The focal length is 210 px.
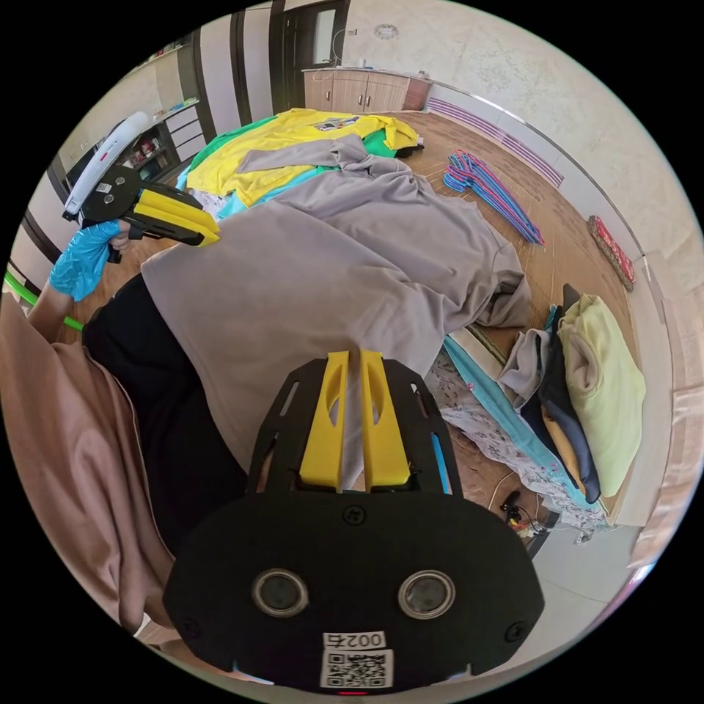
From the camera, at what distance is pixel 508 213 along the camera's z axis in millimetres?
423

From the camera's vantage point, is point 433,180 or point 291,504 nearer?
point 291,504

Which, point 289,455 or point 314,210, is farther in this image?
point 314,210

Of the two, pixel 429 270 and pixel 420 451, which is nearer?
pixel 420 451

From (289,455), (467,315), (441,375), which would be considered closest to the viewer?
(289,455)

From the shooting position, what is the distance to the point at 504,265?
0.355 m

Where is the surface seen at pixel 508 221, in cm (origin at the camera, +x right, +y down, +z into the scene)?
(48.7, -42.0, 45.6)

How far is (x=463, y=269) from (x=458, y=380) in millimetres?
217

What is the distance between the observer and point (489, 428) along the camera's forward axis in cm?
43.5

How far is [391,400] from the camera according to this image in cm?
8.6

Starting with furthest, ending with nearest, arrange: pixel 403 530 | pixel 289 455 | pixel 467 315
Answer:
pixel 467 315, pixel 289 455, pixel 403 530

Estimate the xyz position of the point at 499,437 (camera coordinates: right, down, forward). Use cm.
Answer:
(37.2, 21.0, 42.5)

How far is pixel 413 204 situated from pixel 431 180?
0.736ft

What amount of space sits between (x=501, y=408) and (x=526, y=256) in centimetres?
44.2

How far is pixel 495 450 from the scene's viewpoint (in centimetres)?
48.5

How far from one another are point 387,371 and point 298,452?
0.057 meters

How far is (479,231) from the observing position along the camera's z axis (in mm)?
371

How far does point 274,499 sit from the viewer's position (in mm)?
46

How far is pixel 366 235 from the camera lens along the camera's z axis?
0.326 m

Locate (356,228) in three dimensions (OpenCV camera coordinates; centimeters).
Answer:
(0.5, -22.9, 33.1)

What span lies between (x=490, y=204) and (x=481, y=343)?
531 mm

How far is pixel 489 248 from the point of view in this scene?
0.363 meters

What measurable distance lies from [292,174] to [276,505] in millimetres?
562
